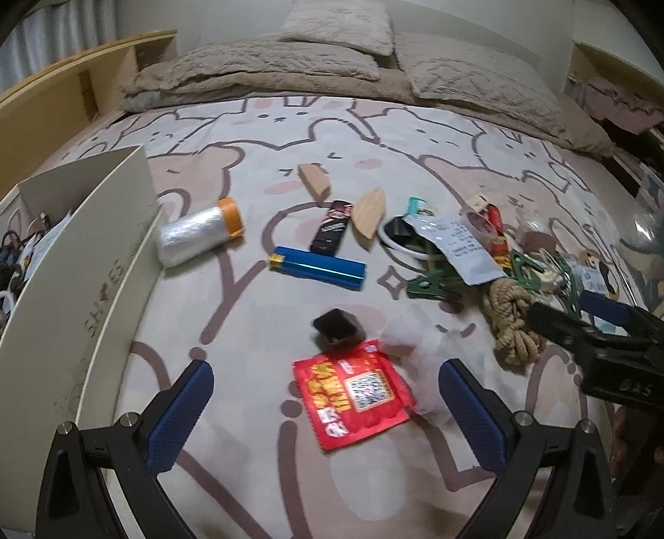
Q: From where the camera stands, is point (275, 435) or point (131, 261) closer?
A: point (275, 435)
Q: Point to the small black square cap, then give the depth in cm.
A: (338, 325), 17.4 centimeters
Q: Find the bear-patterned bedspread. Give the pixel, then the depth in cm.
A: (257, 117), 51.2 centimeters
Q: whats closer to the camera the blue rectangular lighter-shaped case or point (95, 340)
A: point (95, 340)
